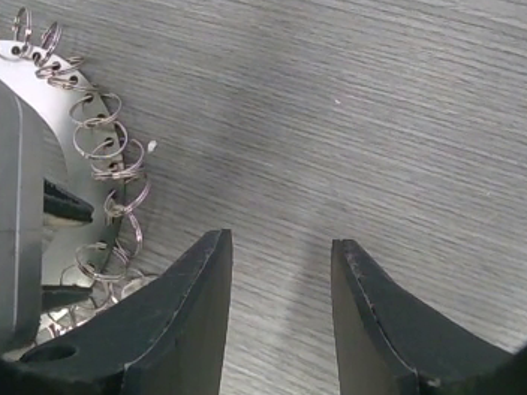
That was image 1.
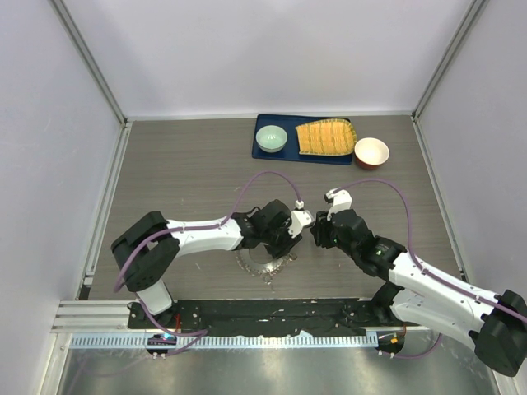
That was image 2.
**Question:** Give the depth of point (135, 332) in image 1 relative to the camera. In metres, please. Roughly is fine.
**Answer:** Its depth is about 0.09 m.

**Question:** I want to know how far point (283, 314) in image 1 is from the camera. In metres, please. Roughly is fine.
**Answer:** It's about 0.24 m away.

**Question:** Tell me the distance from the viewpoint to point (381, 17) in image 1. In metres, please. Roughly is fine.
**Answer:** I'd say 0.24 m.

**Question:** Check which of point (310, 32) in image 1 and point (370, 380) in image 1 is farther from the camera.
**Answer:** Point (310, 32) in image 1.

